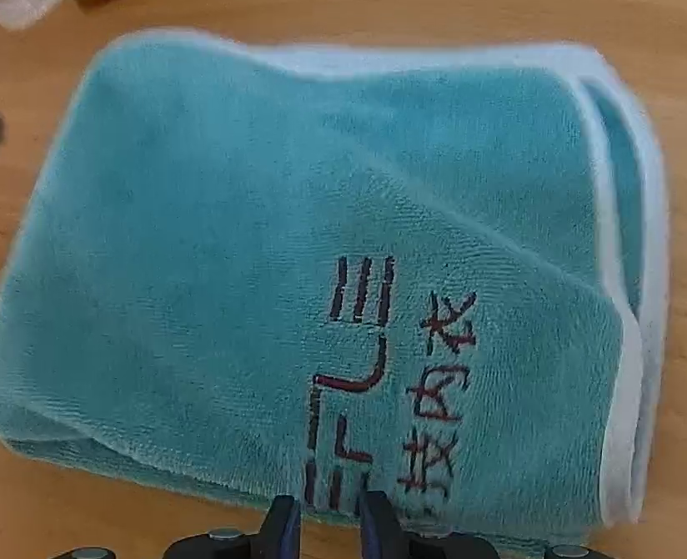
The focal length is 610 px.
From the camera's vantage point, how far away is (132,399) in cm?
20.8

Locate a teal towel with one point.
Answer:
(299, 256)

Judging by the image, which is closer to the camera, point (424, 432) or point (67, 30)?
point (424, 432)

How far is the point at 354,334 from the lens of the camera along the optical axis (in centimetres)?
19.1

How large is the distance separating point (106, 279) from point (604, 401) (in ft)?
0.567

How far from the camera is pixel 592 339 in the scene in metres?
0.170

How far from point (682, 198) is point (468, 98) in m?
0.087

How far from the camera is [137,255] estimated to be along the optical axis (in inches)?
8.81

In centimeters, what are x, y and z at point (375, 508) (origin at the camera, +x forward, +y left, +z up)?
(11.8, -0.6, -4.4)

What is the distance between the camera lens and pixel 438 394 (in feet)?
0.581

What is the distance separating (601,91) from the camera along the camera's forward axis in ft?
0.690

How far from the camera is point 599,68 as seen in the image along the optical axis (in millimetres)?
215

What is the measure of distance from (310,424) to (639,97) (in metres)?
0.184

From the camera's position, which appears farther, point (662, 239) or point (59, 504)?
point (59, 504)

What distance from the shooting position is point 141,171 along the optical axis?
234 mm

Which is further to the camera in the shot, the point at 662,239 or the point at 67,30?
the point at 67,30

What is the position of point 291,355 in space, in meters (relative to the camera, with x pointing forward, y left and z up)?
(0.196, 0.016, -0.023)
